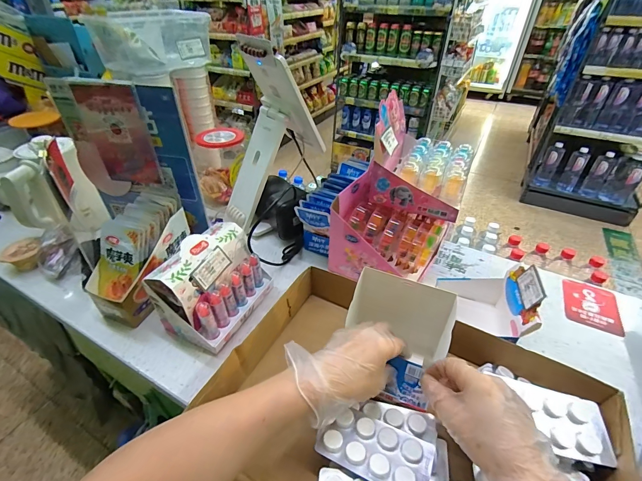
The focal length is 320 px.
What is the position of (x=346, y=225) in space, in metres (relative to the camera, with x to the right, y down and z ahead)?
(0.040, -0.024, 0.519)

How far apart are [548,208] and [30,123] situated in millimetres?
2695

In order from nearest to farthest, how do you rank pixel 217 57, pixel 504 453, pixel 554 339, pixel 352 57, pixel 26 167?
pixel 504 453, pixel 554 339, pixel 26 167, pixel 352 57, pixel 217 57

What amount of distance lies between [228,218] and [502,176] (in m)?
2.515

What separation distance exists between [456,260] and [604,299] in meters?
0.245

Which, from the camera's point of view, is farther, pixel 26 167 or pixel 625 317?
pixel 26 167

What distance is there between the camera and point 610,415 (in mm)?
350

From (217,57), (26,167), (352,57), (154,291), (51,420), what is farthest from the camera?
(217,57)

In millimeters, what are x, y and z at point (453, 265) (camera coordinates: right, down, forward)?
(254, 49, 616)

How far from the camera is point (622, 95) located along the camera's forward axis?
5.717 ft

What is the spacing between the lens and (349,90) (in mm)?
2119

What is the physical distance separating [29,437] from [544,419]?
4.944ft

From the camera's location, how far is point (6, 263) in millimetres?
577

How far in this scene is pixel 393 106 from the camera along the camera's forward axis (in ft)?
1.706

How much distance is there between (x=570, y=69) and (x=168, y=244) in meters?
2.265

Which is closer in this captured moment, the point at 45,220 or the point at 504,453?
the point at 504,453

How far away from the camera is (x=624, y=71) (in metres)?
1.688

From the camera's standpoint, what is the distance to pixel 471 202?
225.9 centimetres

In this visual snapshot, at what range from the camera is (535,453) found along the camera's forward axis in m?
0.261

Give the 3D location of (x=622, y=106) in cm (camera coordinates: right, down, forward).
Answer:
(165.9, -74.0, 177.0)

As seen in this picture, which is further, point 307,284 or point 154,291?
point 307,284

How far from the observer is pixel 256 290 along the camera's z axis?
1.775 ft

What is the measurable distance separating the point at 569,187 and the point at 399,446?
2362 mm
